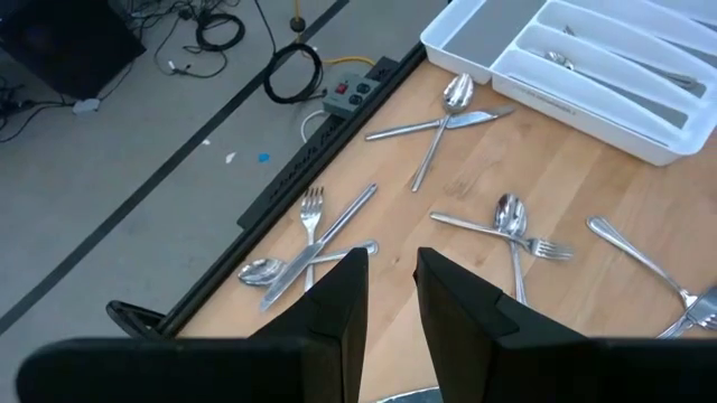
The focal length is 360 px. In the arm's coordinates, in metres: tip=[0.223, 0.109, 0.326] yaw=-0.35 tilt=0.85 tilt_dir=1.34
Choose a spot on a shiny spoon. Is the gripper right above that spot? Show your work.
Shiny spoon: at (511, 214)
Where the gripper would land: (411, 364)
Offset right in the image ≈ 0.133 m
Offset up in the image ≈ 0.167 m
Image right, in the arm's axes = (cos(yaw), sin(yaw)) = (cos(-0.35), sin(-0.35)) = (0.939, -0.343)
Image up, in the arm's axes = (-sin(yaw), cos(yaw)) = (0.343, 0.939)
Move = offset right × image right + offset up × image up = 0.133 × (0.939, -0.343) + 0.167 × (0.343, 0.939) = (0.182, 0.111) m
New position = tip + move = (0.223, 0.109) + (0.182, 0.111) = (0.405, 0.220) m
Length of the move = √(0.182² + 0.111²) = 0.213 m
Lined up (within 0.02 m)? 0.213 ≥ 0.02, so no
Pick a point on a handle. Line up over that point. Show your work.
Handle: at (360, 202)
Where the gripper would land: (411, 364)
Offset right in the image ≈ -0.058 m
Offset up in the image ≈ 0.208 m
Image right, in the arm's axes = (cos(yaw), sin(yaw)) = (cos(-0.35), sin(-0.35)) = (0.939, -0.343)
Image up, in the arm's axes = (-sin(yaw), cos(yaw)) = (0.343, 0.939)
Move = offset right × image right + offset up × image up = -0.058 × (0.939, -0.343) + 0.208 × (0.343, 0.939) = (0.017, 0.215) m
New position = tip + move = (0.223, 0.109) + (0.017, 0.215) = (0.240, 0.324) m
Length of the move = √(0.017² + 0.215²) = 0.216 m
Lined up before the move (within 0.02 m)? 0.216 ≥ 0.02, so no
